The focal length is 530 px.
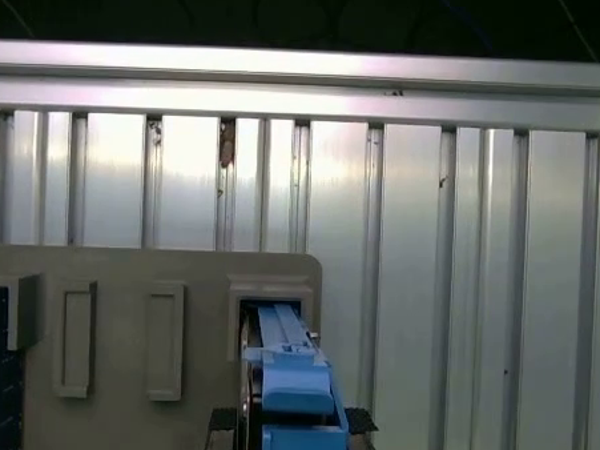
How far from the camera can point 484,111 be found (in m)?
0.296

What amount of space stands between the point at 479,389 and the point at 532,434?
39 mm

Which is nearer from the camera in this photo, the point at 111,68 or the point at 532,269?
the point at 111,68

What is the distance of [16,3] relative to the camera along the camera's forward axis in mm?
1077

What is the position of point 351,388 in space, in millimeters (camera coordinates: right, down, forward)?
(27, 88, 288)

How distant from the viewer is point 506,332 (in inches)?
11.75

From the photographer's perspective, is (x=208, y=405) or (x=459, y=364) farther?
(x=459, y=364)

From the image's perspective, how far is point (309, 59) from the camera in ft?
0.938

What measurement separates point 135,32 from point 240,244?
3.184 ft

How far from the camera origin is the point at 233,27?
3.652ft

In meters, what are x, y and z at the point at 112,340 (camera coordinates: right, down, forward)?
(-0.098, 0.060, 0.267)

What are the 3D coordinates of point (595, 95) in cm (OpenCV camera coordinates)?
(16.0, -7.1, 30.0)

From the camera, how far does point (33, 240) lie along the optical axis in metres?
0.274

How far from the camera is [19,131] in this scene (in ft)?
0.894

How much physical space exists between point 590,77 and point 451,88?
0.075m

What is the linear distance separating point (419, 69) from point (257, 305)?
0.508ft

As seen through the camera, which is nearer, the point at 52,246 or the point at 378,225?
the point at 52,246

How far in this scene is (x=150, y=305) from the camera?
0.864ft

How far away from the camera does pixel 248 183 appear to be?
0.284 m

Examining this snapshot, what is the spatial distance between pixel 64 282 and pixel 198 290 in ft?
0.223

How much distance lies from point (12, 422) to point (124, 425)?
0.056m
